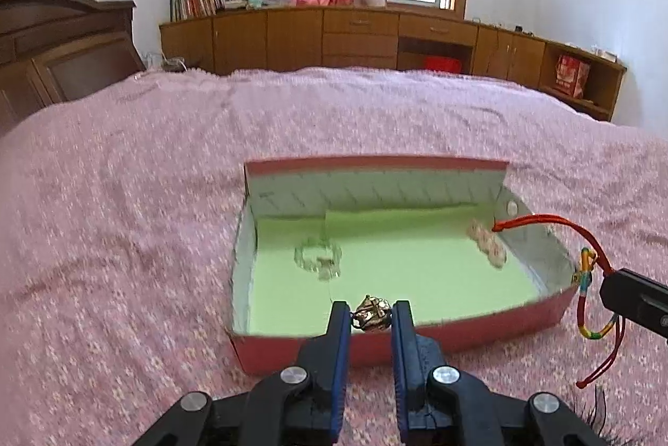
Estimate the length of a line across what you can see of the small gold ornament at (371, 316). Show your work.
Physical size: about 1.4 cm
Opposite edges: (370, 331), (373, 297)
Apparent size = sqrt((373 - 370)^2 + (331 - 297)^2) = 34 px
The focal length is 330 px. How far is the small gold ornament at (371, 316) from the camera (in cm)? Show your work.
Distance from the camera = focal length * physical size / apparent size = 330 * 1.4 / 34 = 13.6 cm
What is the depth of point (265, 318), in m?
0.242
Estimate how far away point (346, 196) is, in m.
0.320
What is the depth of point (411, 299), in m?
0.272
